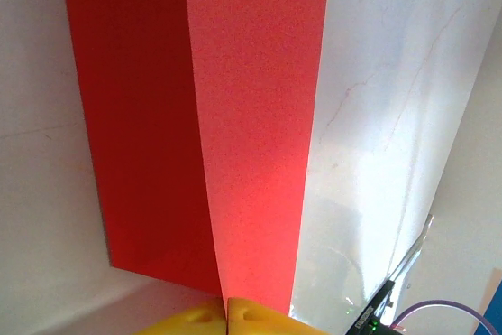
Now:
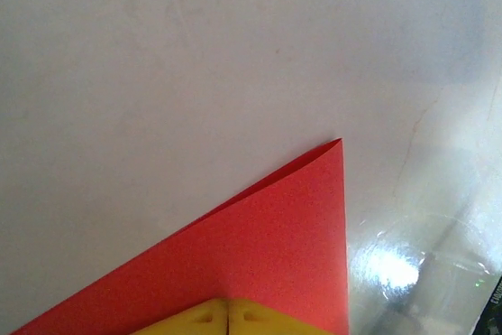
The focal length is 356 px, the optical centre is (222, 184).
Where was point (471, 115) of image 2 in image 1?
[381, 125]
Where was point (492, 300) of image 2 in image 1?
[356, 325]
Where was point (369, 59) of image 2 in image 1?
out of view
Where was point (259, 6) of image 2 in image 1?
out of view
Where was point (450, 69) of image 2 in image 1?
[377, 67]
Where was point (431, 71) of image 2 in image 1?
[366, 56]
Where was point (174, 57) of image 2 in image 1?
out of view
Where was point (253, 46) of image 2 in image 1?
out of view
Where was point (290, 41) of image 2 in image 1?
out of view
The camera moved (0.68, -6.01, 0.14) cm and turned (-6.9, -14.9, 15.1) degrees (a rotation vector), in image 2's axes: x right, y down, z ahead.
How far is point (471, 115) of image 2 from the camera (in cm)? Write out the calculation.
Match in image 1: (381, 125)
Lens distortion: small
Corrected for the turn = (381, 125) rotated by (6.9, 14.9, -15.1) degrees = (485, 4)
Disparity in y = 4 - 115 = -111 px
Pixels from centre = 4 - 184 = -180 px
Depth = (focal length * move down - pixels from centre * move ahead) / disparity = (356 * (-6.01) - (-180) * 0.14) / (-111) = (-2139.56 - (-25.2)) / (-111) = -2114.36 / (-111) = 19.0 cm
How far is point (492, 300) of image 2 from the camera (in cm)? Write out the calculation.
Match in image 1: (356, 325)
Lens distortion: small
Corrected for the turn = (356, 325) rotated by (6.9, 14.9, -15.1) degrees = (500, 239)
Disparity in y = 239 - 300 = -61 px
Pixels from centre = 239 - 184 = 55 px
Depth = (focal length * move down - pixels from centre * move ahead) / disparity = (356 * (-6.01) - 55 * 0.14) / (-61) = (-2139.56 - 7.7) / (-61) = -2147.26 / (-61) = 35.2 cm
